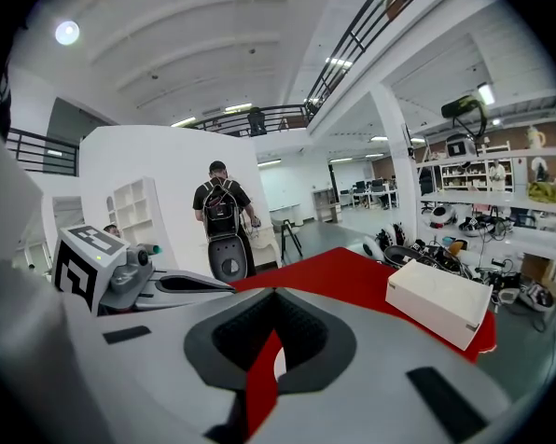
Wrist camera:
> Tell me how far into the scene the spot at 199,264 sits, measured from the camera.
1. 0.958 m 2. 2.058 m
2
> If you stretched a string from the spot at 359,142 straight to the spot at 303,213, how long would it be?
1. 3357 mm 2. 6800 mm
1
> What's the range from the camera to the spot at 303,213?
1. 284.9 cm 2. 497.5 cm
2
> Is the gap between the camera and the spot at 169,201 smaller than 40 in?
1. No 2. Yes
1
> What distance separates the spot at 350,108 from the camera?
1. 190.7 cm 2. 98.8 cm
1
